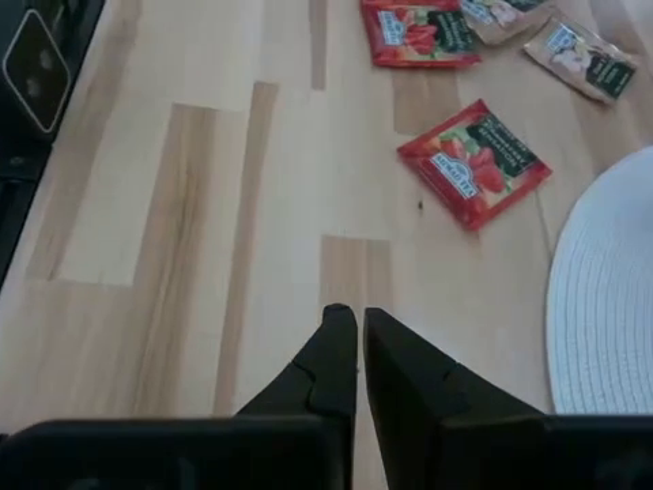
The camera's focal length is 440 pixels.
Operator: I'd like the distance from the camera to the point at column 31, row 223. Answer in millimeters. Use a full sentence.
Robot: Seen from the camera, the point at column 31, row 223 lies at a depth of 202 mm.
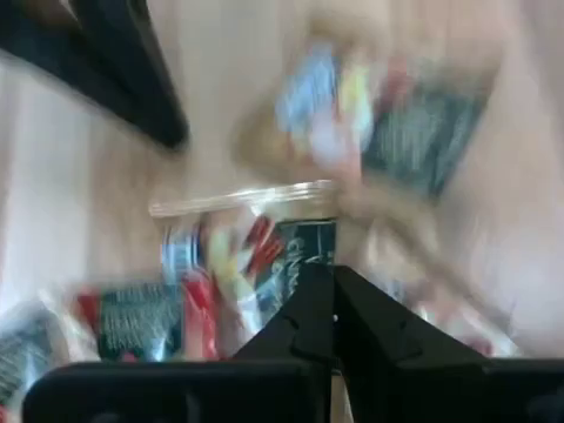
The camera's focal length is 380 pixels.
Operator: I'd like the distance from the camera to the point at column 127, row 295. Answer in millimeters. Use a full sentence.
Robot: Seen from the camera, the point at column 127, row 295 lies at a depth of 133 mm.
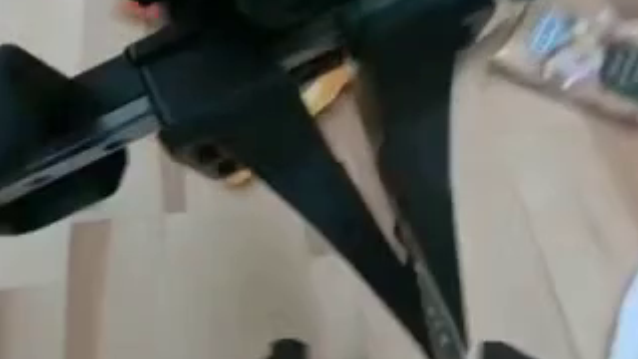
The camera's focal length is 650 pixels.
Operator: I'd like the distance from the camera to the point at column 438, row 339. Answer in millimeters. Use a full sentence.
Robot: Seen from the camera, the point at column 438, row 339 lies at a depth of 143 mm.
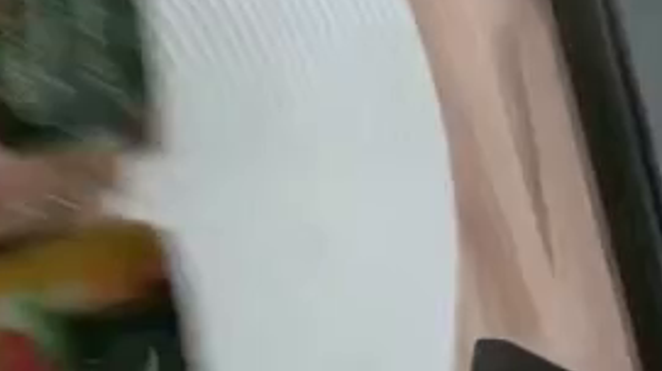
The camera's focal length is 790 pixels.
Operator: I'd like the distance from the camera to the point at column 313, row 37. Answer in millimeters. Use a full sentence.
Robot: Seen from the camera, the point at column 313, row 37 lies at a depth of 274 mm.
